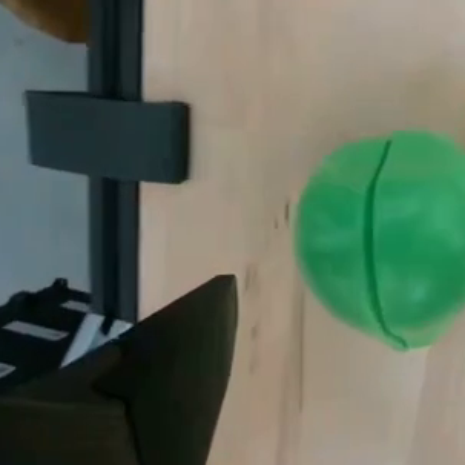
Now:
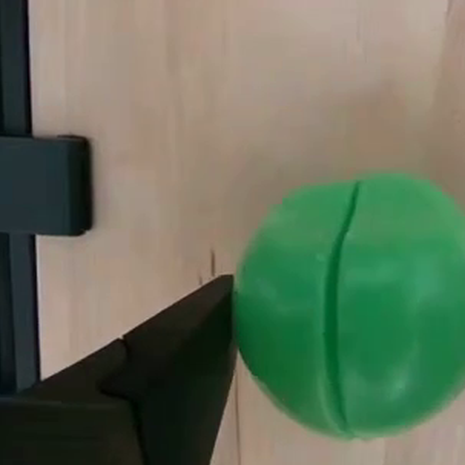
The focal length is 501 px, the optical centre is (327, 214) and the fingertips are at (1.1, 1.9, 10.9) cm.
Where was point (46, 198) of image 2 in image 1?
[152, 152]
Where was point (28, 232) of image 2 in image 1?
[135, 180]
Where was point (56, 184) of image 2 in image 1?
[161, 140]
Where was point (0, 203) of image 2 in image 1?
[115, 155]
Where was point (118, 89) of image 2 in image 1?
[215, 64]
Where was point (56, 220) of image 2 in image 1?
[159, 169]
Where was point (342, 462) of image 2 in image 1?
[389, 375]
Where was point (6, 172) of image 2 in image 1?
[122, 130]
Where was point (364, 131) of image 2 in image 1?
[417, 103]
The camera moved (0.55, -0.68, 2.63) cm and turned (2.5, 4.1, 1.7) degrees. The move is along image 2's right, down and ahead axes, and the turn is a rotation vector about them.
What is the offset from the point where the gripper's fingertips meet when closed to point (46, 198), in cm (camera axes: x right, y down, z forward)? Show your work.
Match in image 1: (152, 152)
Lens distortion: small
Without the rotation = (152, 152) rotated by (-2.5, -4.1, -1.7) degrees = (110, 179)
Disparity in x = 110 − 46 = 64 px
Pixels from centre = 110 − 327 = -217 px
Depth = (focal length × move right − pixels from centre × move ahead) ÷ disparity = (501 × 0.55 − (-217) × 2.63) ÷ 64 = (275.55 − (-570.71)) ÷ 64 = 846.26 ÷ 64 = 13.2 cm
Right of the camera = (x − centre x) × depth ÷ focal length = (46 − 327) × 13.2 ÷ 501 = -7.4 cm
Down from the camera = (y − centre y) × depth ÷ focal length = (198 − 214) × 13.2 ÷ 501 = -0.4 cm
Offset = (right, down, depth) − fingertips = (-7.4, -0.4, 13.2) − (1.1, 1.9, 10.9) = (-8.5, -2.3, 2.3) cm
Between the fingers? no
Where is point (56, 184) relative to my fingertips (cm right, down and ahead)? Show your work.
Match in image 1: (161, 140)
Lens distortion: small
Without the rotation = (161, 140) rotated by (-2.5, -4.1, -1.7) degrees = (119, 166)
Disparity in x = 119 − 56 = 63 px
Pixels from centre = 119 − 327 = -208 px
Depth = (focal length × move right − pixels from centre × move ahead) ÷ disparity = (501 × 0.55 − (-208) × 2.63) ÷ 63 = (275.55 − (-547.04)) ÷ 63 = 822.59 ÷ 63 = 13.1 cm
Right of the camera = (x − centre x) × depth ÷ focal length = (56 − 327) × 13.1 ÷ 501 = -7.1 cm
Down from the camera = (y − centre y) × depth ÷ focal length = (184 − 214) × 13.1 ÷ 501 = -0.8 cm
Offset = (right, down, depth) − fingertips = (-7.1, -0.8, 13.1) − (1.1, 1.9, 10.9) = (-8.2, -2.7, 2.2) cm
Between the fingers? no
